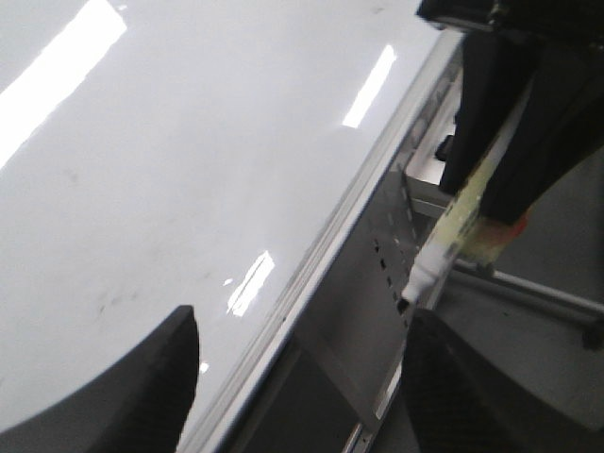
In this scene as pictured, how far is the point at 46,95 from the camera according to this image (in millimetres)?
288

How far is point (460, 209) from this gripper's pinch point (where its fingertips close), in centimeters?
11.5

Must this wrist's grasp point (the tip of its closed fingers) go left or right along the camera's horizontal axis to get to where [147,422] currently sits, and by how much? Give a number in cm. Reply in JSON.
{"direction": "left", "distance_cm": 2.6}

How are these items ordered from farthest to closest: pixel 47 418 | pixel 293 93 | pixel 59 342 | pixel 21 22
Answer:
pixel 293 93
pixel 21 22
pixel 59 342
pixel 47 418

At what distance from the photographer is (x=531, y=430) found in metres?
0.07

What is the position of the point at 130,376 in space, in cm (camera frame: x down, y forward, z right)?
(2.8, 7.7, -2.8)

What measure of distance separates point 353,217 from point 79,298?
184mm

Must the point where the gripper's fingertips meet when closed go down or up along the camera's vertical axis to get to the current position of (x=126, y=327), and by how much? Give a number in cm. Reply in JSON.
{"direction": "down", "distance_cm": 3.7}

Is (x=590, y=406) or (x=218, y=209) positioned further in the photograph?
(x=590, y=406)

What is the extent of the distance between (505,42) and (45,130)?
0.836ft

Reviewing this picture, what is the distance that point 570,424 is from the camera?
7.0 cm

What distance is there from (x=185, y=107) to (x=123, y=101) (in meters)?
0.04

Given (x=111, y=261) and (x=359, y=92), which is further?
(x=359, y=92)

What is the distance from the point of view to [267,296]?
1.005 feet

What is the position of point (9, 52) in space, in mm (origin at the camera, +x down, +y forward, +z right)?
(-95, 286, -178)

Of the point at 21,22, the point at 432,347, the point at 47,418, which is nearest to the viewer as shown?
the point at 47,418

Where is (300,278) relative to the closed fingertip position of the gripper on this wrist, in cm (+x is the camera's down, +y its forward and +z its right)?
(1.5, 19.9, -0.1)

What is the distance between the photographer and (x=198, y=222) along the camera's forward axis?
30.2 cm

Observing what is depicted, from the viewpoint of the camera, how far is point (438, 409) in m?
0.09

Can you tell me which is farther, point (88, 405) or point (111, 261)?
point (111, 261)

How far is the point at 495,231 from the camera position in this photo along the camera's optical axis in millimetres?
205

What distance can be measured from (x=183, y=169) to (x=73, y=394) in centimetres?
24.6

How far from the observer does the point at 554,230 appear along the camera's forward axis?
1.21 metres

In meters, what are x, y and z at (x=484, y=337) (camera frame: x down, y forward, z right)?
(0.307, 1.111, 0.431)

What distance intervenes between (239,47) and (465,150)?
20.7cm

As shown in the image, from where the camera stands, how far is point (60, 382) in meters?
0.26

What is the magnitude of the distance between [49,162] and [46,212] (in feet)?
0.10
